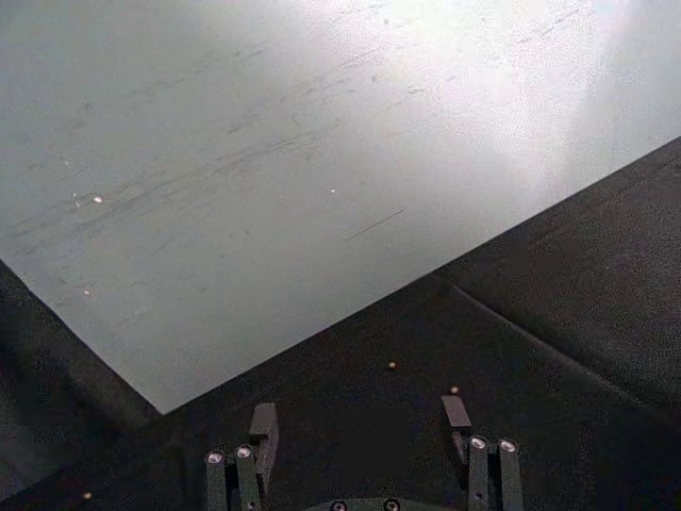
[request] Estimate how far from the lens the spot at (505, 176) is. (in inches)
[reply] Looks like 31.5 in.
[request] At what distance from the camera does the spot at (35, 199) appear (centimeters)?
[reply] Around 55.9 cm.
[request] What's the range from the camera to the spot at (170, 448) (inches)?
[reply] 14.0 in or so.
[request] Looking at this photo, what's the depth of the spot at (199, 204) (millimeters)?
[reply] It's 630 mm away.
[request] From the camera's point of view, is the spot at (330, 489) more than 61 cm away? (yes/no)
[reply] no
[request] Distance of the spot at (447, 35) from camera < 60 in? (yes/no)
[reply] yes
